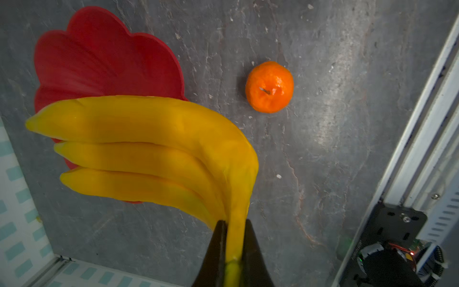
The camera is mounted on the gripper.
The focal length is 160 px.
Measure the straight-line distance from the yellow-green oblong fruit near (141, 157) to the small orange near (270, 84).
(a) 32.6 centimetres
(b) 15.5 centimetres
b
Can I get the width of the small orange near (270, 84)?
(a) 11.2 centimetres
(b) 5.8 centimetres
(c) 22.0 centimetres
b
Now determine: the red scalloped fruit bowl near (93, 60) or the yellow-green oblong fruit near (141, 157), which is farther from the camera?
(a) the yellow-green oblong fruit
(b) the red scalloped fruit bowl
b
